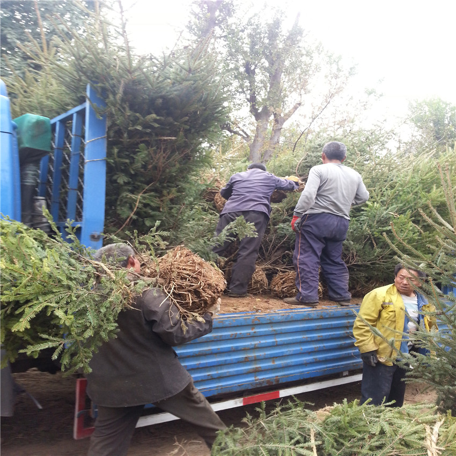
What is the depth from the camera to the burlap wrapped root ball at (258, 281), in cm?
490.2
